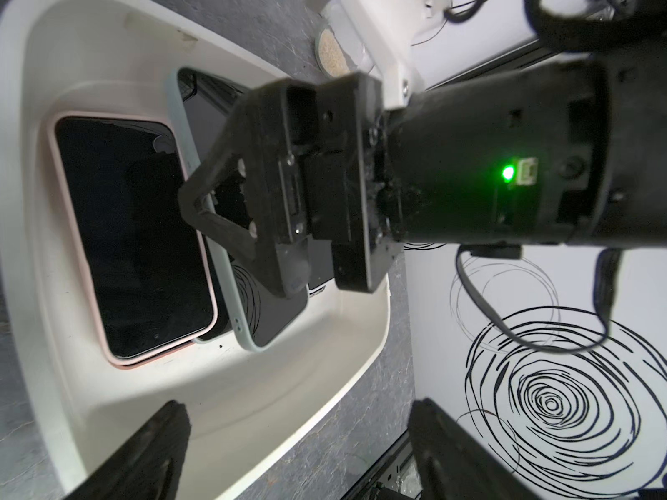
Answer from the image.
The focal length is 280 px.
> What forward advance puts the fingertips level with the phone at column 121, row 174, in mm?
118 mm
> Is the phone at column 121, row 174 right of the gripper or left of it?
left
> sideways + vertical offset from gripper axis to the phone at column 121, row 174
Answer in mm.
left 112 mm, up 49 mm
